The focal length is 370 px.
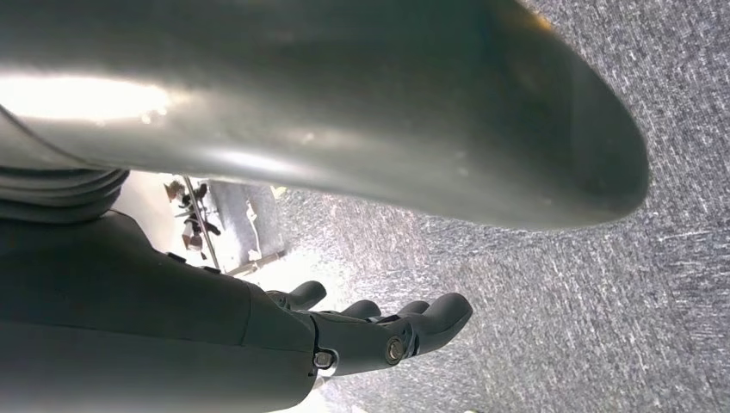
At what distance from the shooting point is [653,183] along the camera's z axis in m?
0.533
